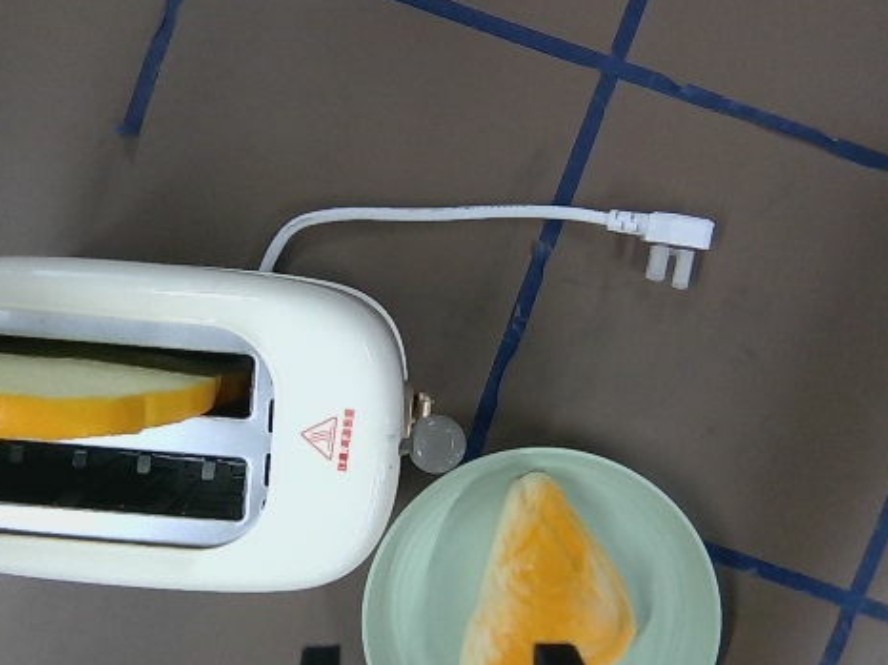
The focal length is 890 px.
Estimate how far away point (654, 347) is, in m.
0.497
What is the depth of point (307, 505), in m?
0.349
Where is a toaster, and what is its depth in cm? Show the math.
Location: (263, 492)
Endpoints: (120, 584), (142, 263)
Apparent span = √((142 - 120)² + (584 - 263)²) = 322 px
Physical span ≈ 12.9 cm
Distance from the camera = focal length · physical span / apparent span = 890 · 12.9 / 322 = 35.7 cm
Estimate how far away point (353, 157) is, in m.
0.493
